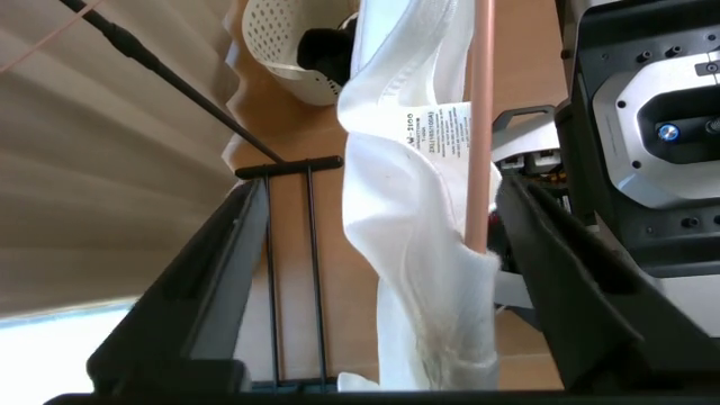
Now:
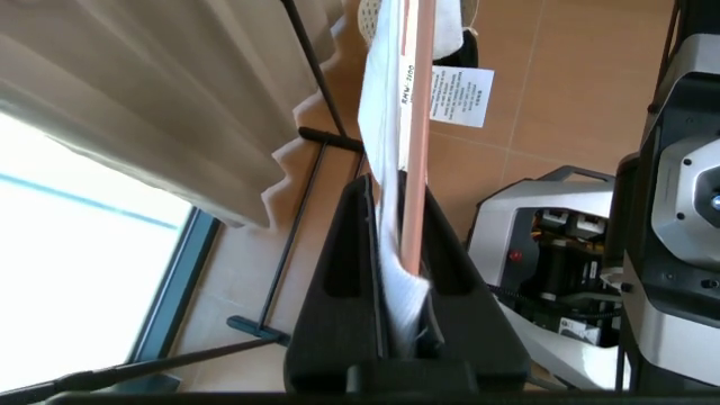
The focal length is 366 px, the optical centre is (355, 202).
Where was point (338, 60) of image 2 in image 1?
[246, 89]
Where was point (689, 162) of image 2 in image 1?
[623, 104]
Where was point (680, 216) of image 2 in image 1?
[636, 165]
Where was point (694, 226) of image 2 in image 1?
[653, 170]
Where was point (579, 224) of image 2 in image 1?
[537, 161]
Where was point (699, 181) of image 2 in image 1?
[639, 120]
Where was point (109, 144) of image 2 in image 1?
[21, 300]
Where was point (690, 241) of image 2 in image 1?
[654, 187]
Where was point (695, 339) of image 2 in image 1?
[700, 295]
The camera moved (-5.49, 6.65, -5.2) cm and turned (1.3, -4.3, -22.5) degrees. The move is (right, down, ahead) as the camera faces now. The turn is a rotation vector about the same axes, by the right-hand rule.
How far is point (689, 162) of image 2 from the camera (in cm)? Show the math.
In image 1: (623, 104)
Lens distortion: small
With the camera's turn undone = (623, 104) rotated by (-1.3, 4.3, 22.5) degrees = (684, 229)
Shift in y = 229 - 162 = 67 px
Pixels from centre = 229 - 202 = 27 px
Depth = (focal length * move down - pixels from centre * move ahead) / shift = (366 * 6.65 - 27 * (-5.2)) / 67 = (2433.9 - (-140.4)) / 67 = 2574.3 / 67 = 38.4 cm
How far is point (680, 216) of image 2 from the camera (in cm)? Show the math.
In image 1: (636, 165)
Lens distortion: small
With the camera's turn undone = (636, 165) rotated by (-1.3, 4.3, 22.5) degrees = (673, 294)
Shift in y = 294 - 216 = 78 px
Pixels from centre = 294 - 202 = 92 px
Depth = (focal length * move down - pixels from centre * move ahead) / shift = (366 * 6.65 - 92 * (-5.2)) / 78 = (2433.9 - (-478.4)) / 78 = 2912.3 / 78 = 37.3 cm
